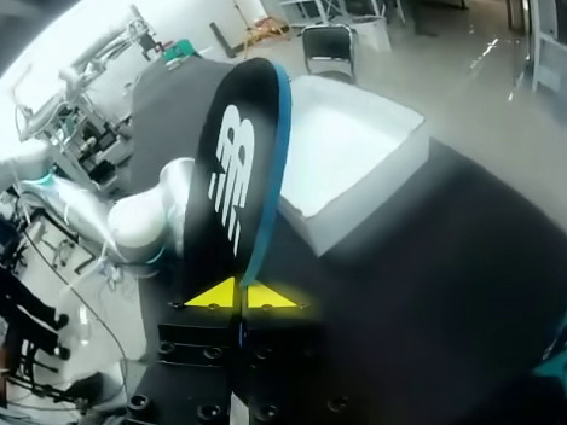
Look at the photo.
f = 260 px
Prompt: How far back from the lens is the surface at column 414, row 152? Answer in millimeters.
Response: Depth: 396 millimeters.

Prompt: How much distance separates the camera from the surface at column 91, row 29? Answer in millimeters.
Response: Approximately 2369 millimeters.

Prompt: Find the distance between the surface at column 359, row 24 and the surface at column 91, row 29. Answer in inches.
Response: approx 157.9 inches

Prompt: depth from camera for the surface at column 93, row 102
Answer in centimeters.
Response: Depth: 305.3 centimeters.

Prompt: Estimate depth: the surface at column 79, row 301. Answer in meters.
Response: Close to 1.567 meters.

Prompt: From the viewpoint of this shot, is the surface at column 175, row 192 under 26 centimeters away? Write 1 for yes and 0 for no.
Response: 0

